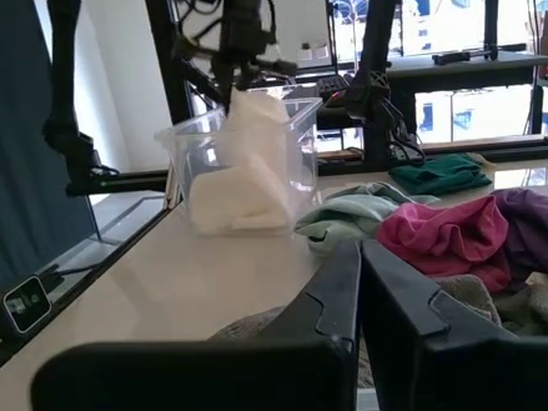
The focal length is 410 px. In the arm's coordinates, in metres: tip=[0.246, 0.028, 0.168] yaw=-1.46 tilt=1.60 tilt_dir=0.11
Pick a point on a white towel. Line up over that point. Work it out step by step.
White towel: at (244, 160)
Going straight down, the gripper lands: below the picture
Offset right in the picture: about -0.124 m
Offset up in the picture: about 0.411 m
Picture right, in the arm's axes = (cos(yaw), sin(yaw)) = (cos(-1.46), sin(-1.46)) = (0.111, -0.994)
Picture up, in the arm's axes = (-sin(yaw), cos(yaw)) = (0.994, 0.111)
Move = offset right * picture right + offset up * picture up = -0.124 * (0.111, -0.994) + 0.411 * (0.994, 0.111) = (0.395, 0.169) m
Goal = tip + move = (0.246, 0.028) + (0.395, 0.169) = (0.641, 0.197) m
Distance to move = sqrt(0.395^2 + 0.169^2) = 0.430 m
Lined up before moving (within 0.02 m)? 0.430 >= 0.02, so no
